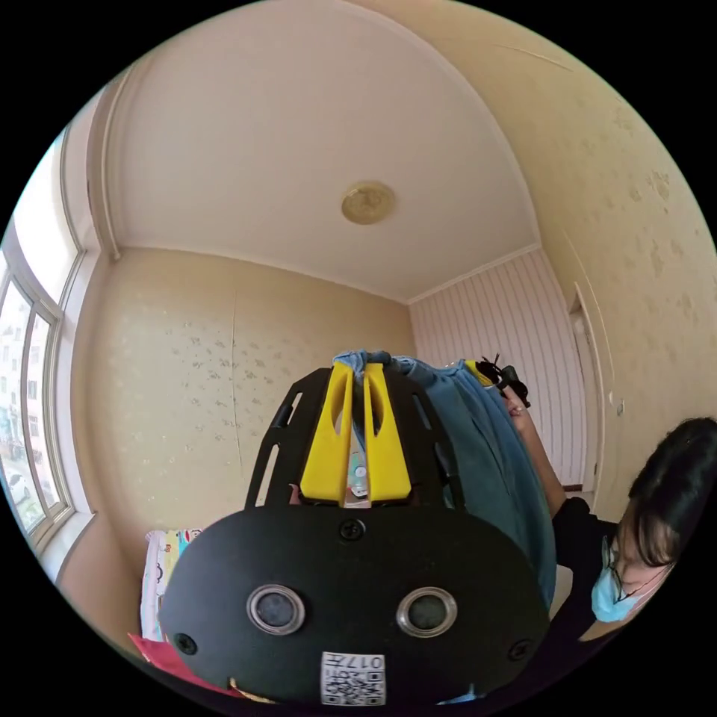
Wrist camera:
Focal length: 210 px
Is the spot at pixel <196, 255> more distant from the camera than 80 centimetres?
Yes
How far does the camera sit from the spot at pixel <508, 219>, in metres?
Somewhere near 1.726 metres.
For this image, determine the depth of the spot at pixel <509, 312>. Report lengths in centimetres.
I'd estimate 240.9 centimetres.
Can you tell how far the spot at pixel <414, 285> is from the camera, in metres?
Close to 3.168 metres.
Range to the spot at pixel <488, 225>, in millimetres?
About 1874 millimetres.
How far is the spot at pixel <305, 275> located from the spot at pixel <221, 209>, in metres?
That's roughly 1.268 metres.
